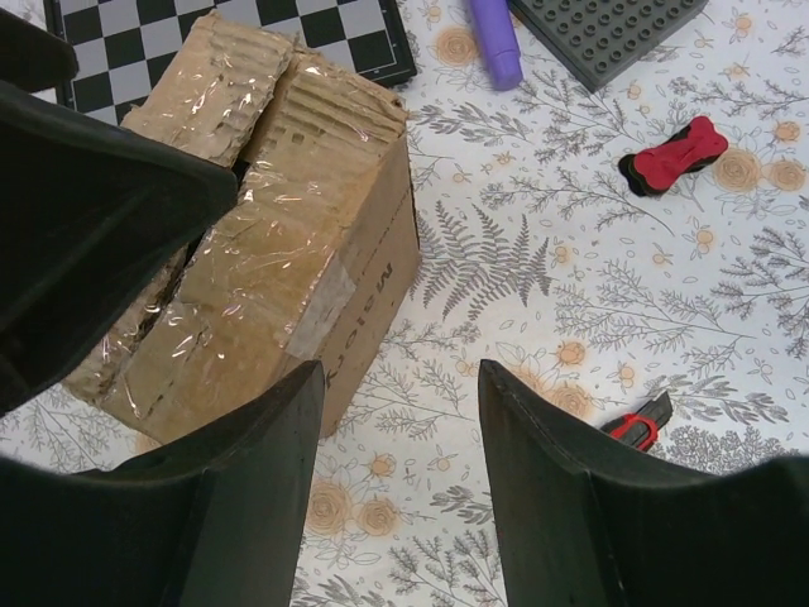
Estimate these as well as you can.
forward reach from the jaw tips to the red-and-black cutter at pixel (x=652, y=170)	0.26 m
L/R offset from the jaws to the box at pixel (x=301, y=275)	left: 0.04 m
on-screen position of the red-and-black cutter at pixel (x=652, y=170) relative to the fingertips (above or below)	above
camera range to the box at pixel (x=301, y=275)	0.19 m
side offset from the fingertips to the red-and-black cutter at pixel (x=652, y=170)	right: 0.20 m
